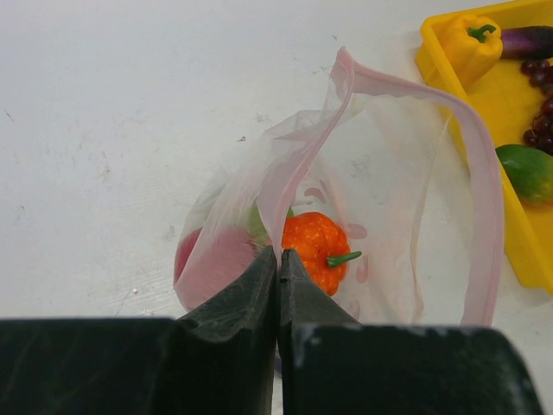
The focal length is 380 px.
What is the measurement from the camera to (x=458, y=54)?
0.448 m

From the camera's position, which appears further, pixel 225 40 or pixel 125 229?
pixel 225 40

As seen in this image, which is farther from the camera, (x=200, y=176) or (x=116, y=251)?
(x=200, y=176)

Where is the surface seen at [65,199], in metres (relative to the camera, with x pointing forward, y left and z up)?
(0.427, 0.236, 0.009)

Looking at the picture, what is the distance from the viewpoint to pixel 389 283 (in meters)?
0.429

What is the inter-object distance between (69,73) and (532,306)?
0.636 meters

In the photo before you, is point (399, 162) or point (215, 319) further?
point (399, 162)

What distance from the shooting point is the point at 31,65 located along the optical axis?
0.469 meters

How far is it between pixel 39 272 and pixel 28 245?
0.033 meters

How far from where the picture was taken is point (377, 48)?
523mm

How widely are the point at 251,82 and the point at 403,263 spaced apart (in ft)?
0.977

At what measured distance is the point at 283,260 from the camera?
12.5 centimetres

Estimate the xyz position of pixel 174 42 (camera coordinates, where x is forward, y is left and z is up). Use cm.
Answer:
(49.7, 13.3, 21.5)

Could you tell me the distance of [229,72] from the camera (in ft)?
1.612

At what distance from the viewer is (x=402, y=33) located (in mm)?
535

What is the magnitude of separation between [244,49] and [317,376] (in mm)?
526

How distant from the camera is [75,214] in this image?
0.423m
